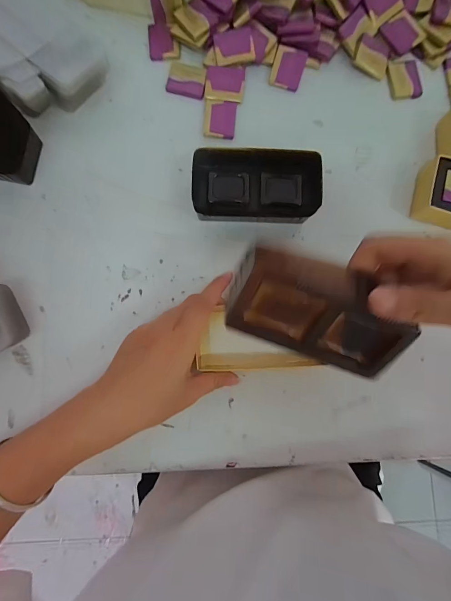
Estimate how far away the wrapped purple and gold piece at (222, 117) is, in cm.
32.6
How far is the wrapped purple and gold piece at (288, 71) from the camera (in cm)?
33.1
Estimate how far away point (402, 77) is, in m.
0.334
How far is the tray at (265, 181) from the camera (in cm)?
30.1
